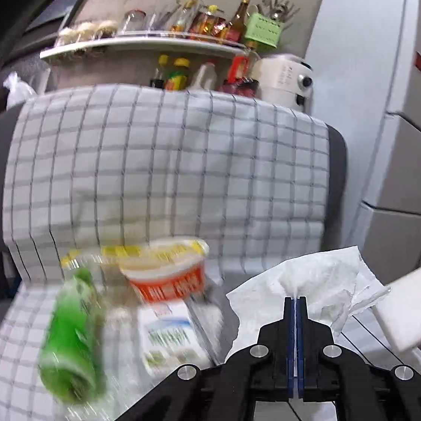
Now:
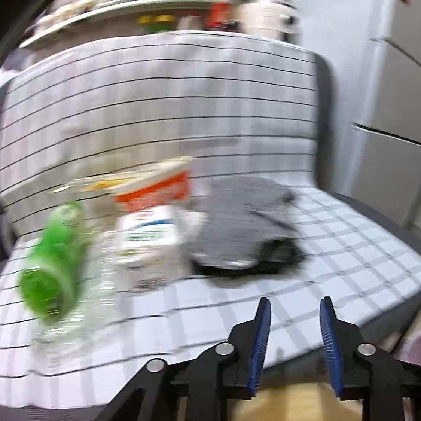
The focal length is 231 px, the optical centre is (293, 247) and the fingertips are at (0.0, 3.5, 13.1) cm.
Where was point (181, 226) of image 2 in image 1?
[201, 330]
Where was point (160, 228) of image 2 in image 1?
[181, 330]
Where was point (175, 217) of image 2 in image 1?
[193, 318]
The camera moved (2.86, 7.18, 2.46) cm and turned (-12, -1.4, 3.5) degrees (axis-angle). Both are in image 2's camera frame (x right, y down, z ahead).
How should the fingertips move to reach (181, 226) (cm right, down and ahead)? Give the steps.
Same point in image 1: (201, 330)
Lens distortion: too large to triangulate
Estimated depth ~ 22.5 cm
Right of the camera ~ -12.0 cm
Down from the camera ~ -2.3 cm
Offset = (right, down, depth) - fingertips = (-12.0, -2.3, 22.5) - (0.0, 3.5, 13.1) = (-12.0, -5.8, 9.4) cm
If I closed now, would that point be between the fingertips? no
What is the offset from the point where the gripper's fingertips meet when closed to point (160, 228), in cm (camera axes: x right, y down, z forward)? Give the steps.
Same point in image 1: (181, 330)
Lens distortion: too large to triangulate
Estimated depth ~ 22.2 cm
Right of the camera ~ -14.6 cm
Down from the camera ~ -2.1 cm
Offset = (right, down, depth) - fingertips = (-14.6, -2.1, 22.2) - (0.0, 3.5, 13.1) = (-14.6, -5.6, 9.1) cm
If I closed now, would that point be between the fingertips? no
